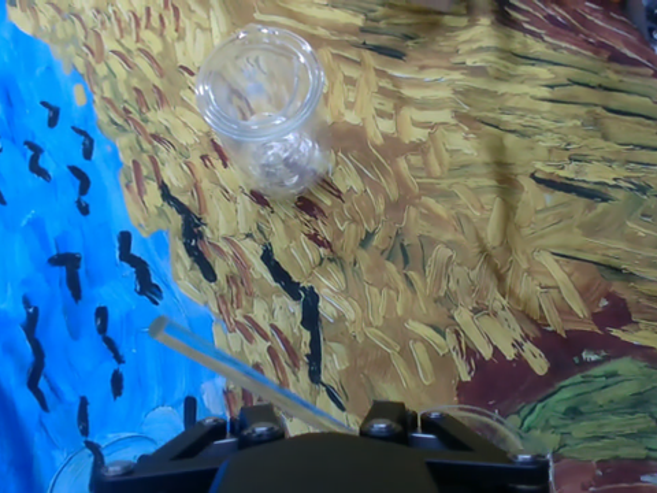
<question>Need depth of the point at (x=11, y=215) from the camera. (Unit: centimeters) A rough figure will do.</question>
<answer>51 cm.</answer>
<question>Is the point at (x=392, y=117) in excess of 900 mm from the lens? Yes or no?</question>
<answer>No.</answer>
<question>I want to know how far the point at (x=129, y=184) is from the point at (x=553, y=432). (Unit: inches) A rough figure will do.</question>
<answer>15 in.</answer>
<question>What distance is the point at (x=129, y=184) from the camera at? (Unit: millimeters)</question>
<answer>510 mm.</answer>
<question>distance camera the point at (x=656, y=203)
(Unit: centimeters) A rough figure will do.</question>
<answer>47 cm.</answer>
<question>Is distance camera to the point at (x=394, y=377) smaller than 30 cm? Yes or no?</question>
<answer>No.</answer>
